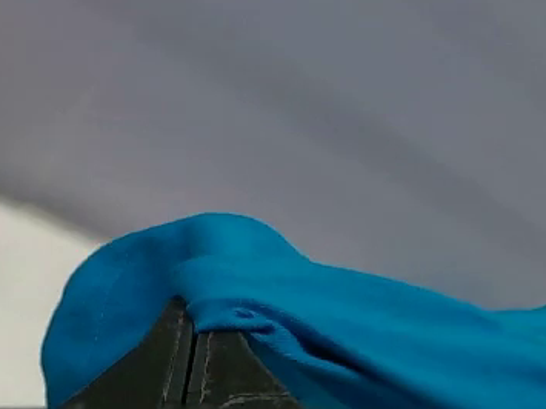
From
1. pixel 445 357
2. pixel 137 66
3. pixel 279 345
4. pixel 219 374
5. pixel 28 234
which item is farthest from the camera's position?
pixel 28 234

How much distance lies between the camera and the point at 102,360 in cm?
14.6

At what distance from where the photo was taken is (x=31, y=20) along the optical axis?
0.67 m

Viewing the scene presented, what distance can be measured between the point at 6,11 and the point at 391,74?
0.45 meters

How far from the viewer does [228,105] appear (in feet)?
2.49

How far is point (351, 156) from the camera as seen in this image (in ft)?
2.71

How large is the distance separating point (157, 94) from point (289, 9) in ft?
0.62

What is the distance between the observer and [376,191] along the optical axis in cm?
87.1

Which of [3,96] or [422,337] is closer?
[422,337]

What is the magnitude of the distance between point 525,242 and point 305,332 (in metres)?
0.91

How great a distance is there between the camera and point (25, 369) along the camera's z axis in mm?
681

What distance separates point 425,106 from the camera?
0.78 meters

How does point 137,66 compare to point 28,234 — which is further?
point 28,234

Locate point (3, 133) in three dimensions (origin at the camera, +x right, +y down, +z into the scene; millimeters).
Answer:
(-349, -93, 762)

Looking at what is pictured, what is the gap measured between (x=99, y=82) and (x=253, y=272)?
2.091ft

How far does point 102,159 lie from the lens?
2.631 ft

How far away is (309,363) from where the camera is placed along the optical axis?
13.0cm

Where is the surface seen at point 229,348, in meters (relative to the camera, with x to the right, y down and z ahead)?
(-0.008, 0.025, 0.105)

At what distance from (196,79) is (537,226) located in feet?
1.86

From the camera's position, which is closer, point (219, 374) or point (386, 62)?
point (219, 374)

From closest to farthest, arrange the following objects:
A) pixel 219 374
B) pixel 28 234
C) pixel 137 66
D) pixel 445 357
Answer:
pixel 219 374, pixel 445 357, pixel 137 66, pixel 28 234

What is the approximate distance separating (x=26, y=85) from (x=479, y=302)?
798 mm

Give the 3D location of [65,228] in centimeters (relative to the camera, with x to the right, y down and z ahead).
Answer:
(-30.5, 3.5, 86.6)
